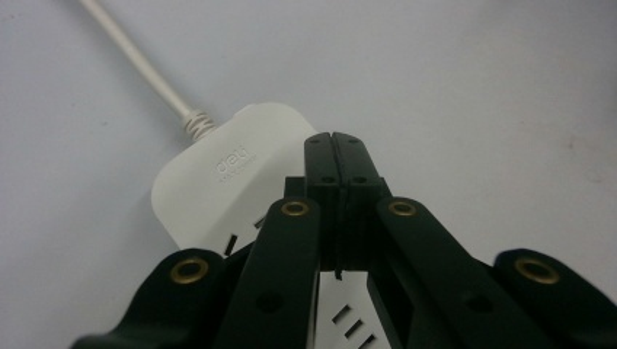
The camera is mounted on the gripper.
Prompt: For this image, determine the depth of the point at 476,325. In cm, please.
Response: It's about 4.6 cm away.

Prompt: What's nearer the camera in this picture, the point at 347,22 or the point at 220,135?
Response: Closer: the point at 220,135

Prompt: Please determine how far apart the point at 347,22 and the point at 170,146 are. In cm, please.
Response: About 12.3 cm apart.

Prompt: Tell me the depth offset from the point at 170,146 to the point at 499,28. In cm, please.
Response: Approximately 5.2 cm.

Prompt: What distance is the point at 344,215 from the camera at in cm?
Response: It's about 8.3 cm away.

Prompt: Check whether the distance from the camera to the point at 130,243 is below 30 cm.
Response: Yes.

